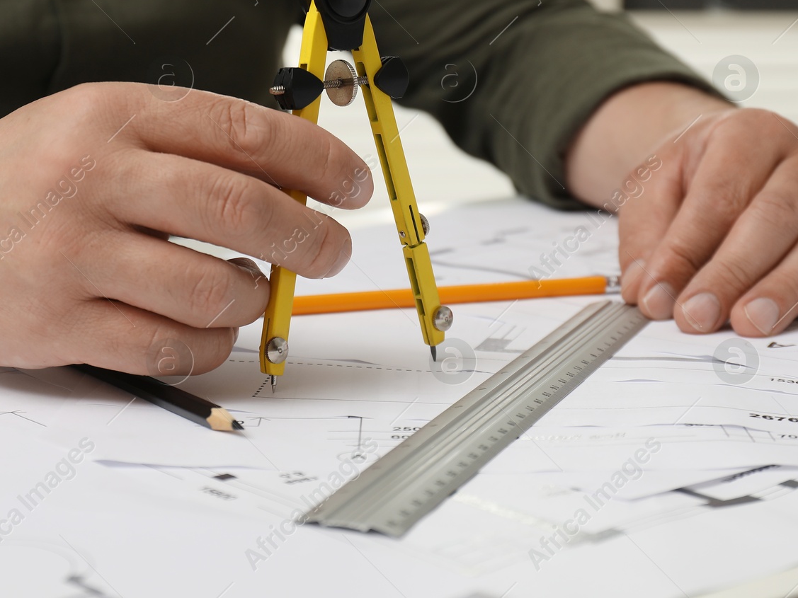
Which sits closer to the camera, the metal ruler at (477, 424) or the orange pencil at (453, 294), in this frame? Answer: The metal ruler
